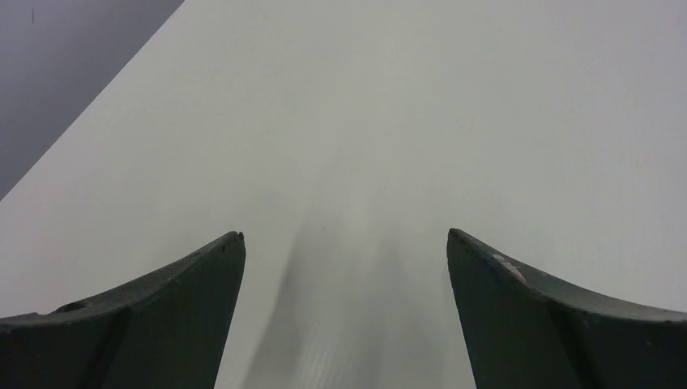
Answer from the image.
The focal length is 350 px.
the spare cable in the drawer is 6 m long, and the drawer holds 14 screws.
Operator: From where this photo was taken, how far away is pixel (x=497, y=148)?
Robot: It's 25.1 cm away.
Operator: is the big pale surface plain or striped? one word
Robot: plain
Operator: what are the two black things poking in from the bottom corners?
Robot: they look like the fingers of the gripper.
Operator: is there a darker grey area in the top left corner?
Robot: yes, the top left corner is a darker grey.
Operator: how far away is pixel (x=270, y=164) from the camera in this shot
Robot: Looks like 24.7 cm.
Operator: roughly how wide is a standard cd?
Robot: a standard cd is about 12 cm across.
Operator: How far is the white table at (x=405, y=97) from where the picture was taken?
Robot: Roughly 27.7 cm.
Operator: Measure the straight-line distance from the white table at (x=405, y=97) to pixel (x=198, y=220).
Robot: Roughly 17.8 cm.
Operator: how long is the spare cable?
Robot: 6 m
